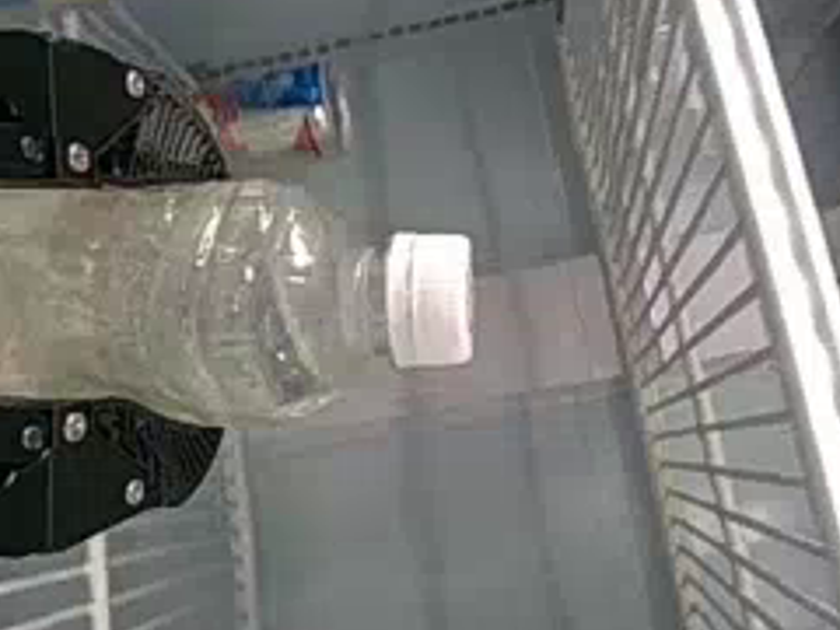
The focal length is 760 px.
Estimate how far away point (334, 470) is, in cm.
52.1
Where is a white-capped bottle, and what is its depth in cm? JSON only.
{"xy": [194, 299], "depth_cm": 14.0}
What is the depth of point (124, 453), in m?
0.14
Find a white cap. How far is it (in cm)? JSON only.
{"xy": [428, 260], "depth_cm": 16.6}
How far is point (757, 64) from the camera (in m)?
0.18
